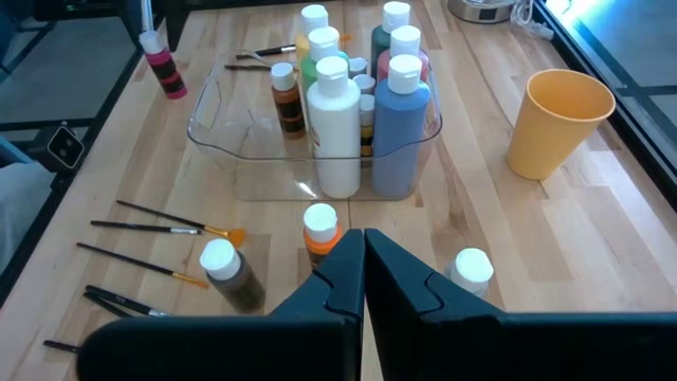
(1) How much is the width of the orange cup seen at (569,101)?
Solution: Around 7.6 cm across.
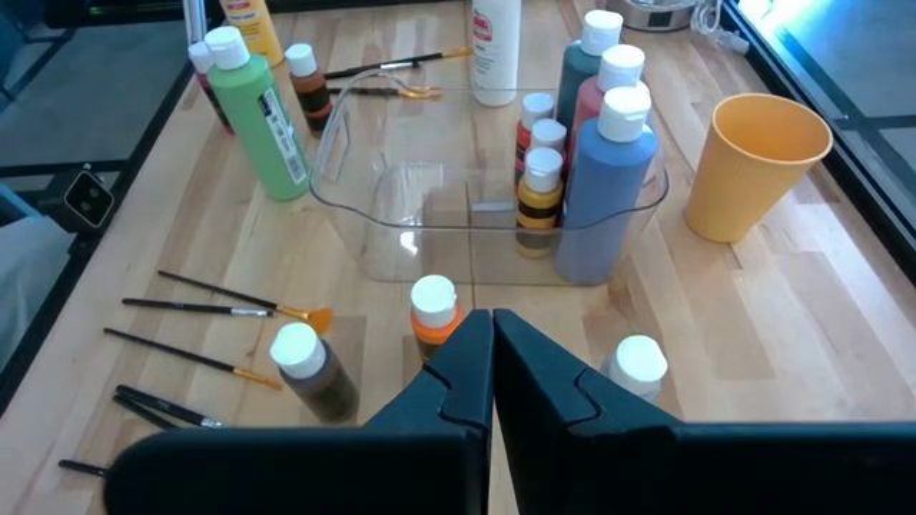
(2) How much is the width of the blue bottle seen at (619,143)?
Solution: Around 4.2 cm across.
